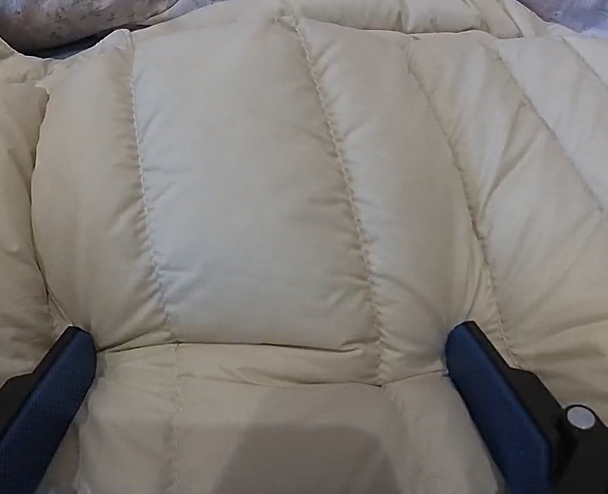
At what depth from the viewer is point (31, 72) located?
135 mm

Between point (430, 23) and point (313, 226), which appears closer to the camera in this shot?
point (313, 226)

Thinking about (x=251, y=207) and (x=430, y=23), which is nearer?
(x=251, y=207)

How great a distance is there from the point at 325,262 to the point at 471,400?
0.048 metres

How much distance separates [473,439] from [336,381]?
0.036 meters

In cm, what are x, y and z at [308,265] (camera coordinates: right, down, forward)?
(0.1, 0.4, 9.5)

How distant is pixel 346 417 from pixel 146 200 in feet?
0.227

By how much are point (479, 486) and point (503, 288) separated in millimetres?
51

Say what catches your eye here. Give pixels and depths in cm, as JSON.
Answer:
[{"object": "jacket", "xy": [260, 205], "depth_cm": 9.7}]

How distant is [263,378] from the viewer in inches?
3.62

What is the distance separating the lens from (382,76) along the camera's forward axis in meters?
0.117

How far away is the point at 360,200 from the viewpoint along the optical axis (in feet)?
0.332

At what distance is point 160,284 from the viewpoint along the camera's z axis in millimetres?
95

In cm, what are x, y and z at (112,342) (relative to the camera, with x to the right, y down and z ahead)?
(-4.8, 2.5, 9.7)

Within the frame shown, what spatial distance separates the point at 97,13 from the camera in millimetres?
170

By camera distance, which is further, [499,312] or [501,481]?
[499,312]

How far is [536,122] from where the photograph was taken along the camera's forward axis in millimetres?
115

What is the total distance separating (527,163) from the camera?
4.29 inches
